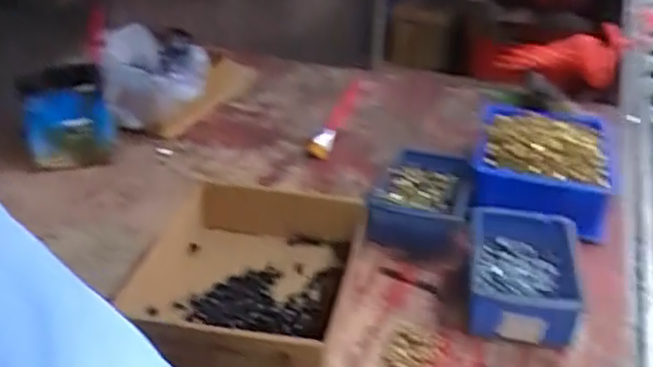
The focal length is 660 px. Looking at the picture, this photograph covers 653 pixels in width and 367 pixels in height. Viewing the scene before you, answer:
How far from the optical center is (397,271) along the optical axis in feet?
2.156

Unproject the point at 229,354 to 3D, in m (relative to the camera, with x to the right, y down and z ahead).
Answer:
(-0.075, 0.132, 0.509)

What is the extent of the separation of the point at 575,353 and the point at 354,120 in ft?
1.751

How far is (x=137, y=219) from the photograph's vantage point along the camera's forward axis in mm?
741

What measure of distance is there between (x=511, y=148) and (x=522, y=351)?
265 millimetres

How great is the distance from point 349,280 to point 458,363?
131 mm

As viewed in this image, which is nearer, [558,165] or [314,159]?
[558,165]

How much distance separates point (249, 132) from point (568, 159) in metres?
0.429

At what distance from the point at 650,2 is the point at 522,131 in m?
1.444

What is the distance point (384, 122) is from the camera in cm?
97.6

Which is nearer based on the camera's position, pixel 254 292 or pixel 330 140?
pixel 254 292

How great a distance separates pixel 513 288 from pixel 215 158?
0.426 metres

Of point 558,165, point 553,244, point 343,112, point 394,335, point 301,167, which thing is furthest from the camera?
point 343,112

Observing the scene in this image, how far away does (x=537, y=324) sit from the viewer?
553mm

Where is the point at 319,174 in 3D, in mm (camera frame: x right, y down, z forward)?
(-9, -12, 866)

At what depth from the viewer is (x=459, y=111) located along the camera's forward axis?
1.058 m

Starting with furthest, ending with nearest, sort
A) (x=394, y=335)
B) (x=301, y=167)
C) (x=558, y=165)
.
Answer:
(x=301, y=167) → (x=558, y=165) → (x=394, y=335)

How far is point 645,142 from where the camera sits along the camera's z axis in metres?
0.996

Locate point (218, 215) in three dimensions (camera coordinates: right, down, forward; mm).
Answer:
(-113, 34, 698)

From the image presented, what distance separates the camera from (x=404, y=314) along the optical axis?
61.2cm

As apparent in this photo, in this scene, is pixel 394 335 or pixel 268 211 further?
pixel 268 211

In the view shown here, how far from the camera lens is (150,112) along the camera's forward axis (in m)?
0.903

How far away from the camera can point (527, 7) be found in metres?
2.414
